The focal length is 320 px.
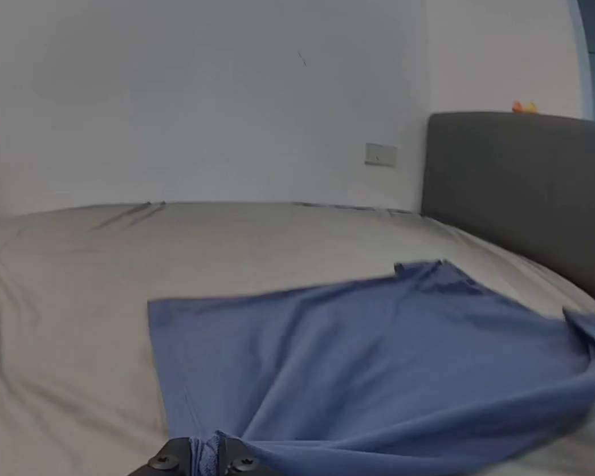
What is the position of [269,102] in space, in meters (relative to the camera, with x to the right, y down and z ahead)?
(-0.089, -0.565, 1.299)

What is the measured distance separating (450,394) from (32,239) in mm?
1039

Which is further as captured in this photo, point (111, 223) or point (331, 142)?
point (331, 142)

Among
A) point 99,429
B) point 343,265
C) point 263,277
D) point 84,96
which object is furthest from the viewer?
point 84,96

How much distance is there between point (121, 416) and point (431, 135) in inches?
64.27

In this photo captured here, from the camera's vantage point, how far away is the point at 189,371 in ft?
0.945

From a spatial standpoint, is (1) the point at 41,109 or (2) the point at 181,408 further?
(1) the point at 41,109

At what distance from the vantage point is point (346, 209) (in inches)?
55.09

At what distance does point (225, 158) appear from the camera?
1.302 meters

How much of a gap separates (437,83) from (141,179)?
1.459m

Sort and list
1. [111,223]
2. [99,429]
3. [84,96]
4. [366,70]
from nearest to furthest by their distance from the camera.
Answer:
[99,429] → [111,223] → [84,96] → [366,70]

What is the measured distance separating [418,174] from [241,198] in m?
0.892

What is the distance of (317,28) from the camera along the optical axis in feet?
4.192

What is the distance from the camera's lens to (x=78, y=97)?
40.99 inches

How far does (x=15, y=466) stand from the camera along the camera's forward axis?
0.138m

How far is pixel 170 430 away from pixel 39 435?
0.123 metres

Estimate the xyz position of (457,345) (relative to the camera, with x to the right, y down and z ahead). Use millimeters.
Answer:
(197, 115, 352)

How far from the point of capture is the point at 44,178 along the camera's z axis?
1.066m

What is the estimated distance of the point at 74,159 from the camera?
109.6 cm

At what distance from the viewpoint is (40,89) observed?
0.970 metres

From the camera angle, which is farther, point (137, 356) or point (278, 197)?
point (278, 197)

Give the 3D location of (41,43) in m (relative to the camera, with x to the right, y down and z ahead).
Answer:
(-0.950, -0.894, 0.920)

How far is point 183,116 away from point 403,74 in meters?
1.036
